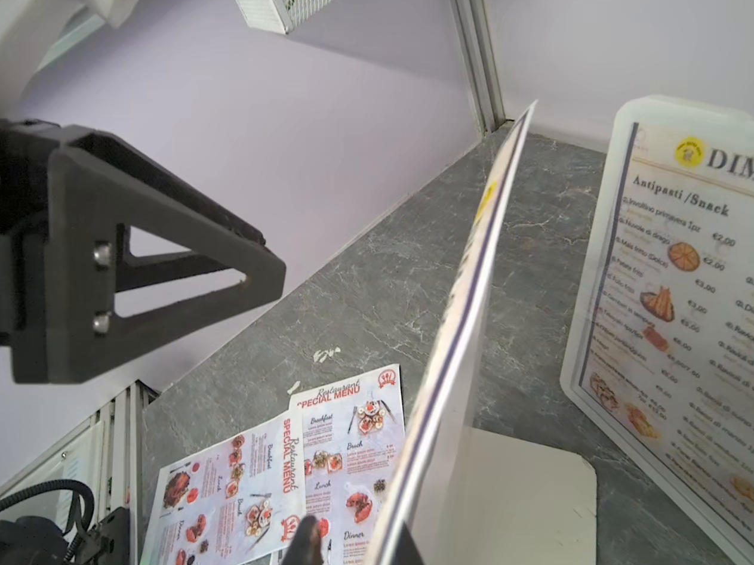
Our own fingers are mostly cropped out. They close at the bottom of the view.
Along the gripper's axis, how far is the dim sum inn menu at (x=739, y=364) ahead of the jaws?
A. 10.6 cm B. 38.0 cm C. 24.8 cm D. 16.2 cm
A
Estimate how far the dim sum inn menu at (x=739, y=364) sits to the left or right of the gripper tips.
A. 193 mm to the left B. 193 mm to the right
B
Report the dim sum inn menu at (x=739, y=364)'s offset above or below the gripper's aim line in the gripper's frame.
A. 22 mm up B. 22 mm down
B
